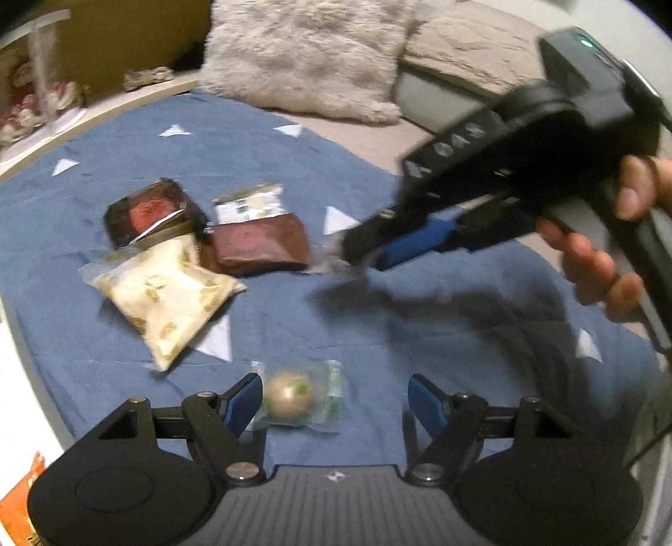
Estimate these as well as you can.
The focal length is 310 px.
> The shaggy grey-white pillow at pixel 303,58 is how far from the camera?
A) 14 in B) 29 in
A)
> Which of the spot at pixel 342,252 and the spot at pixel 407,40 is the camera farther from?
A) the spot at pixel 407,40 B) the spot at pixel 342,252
A)
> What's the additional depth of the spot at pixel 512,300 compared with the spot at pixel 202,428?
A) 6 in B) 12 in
A)
